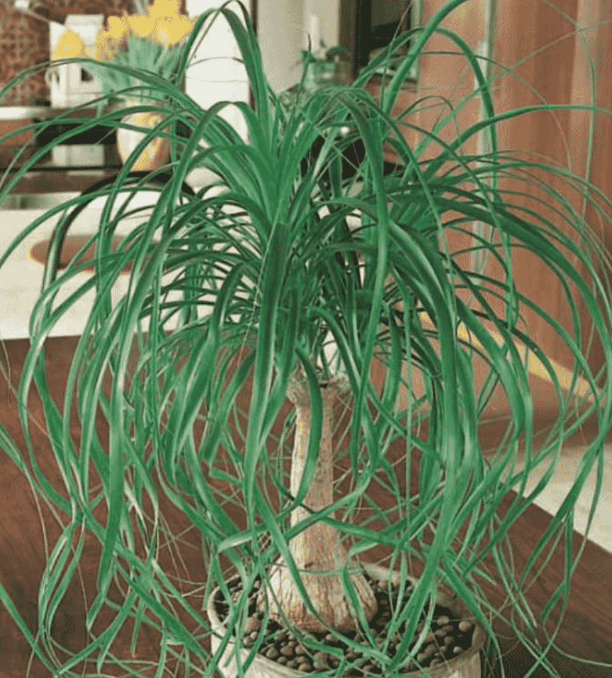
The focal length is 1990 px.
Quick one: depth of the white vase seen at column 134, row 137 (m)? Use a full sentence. From the look of it, the white vase seen at column 134, row 137 is 3.8 m from the camera.
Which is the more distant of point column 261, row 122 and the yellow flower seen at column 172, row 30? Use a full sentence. Of point column 261, row 122 and the yellow flower seen at column 172, row 30, the one sitting further away is the yellow flower seen at column 172, row 30.
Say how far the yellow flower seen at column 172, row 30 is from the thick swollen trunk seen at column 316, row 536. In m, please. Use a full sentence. The segment joining the yellow flower seen at column 172, row 30 and the thick swollen trunk seen at column 316, row 536 has a length of 2.2 m.
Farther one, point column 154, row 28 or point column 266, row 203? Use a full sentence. Of point column 154, row 28 and point column 266, row 203, the camera is farther from point column 154, row 28.
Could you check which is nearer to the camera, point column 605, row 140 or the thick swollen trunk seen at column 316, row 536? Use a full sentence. Depth-wise, of point column 605, row 140 and the thick swollen trunk seen at column 316, row 536, the nearer is the thick swollen trunk seen at column 316, row 536.
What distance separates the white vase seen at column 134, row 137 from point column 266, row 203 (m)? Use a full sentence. The straight-line distance between the white vase seen at column 134, row 137 and point column 266, row 203 is 2.1 m.
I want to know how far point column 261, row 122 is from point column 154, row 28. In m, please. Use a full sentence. The segment joining point column 261, row 122 and point column 154, row 28 has a length of 2.1 m.
